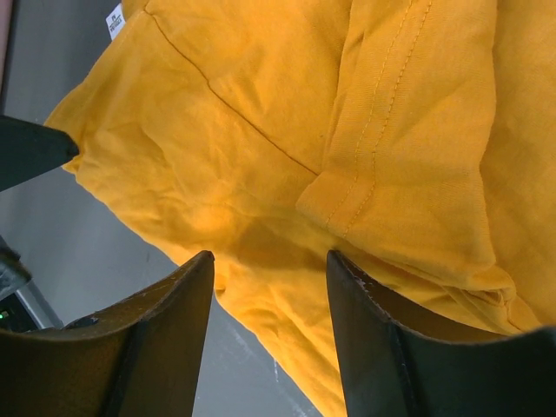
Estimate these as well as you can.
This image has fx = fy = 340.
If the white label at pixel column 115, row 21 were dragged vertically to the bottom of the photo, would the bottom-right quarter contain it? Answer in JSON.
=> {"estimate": "no"}
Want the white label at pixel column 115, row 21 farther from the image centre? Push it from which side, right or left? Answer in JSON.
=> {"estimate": "right"}
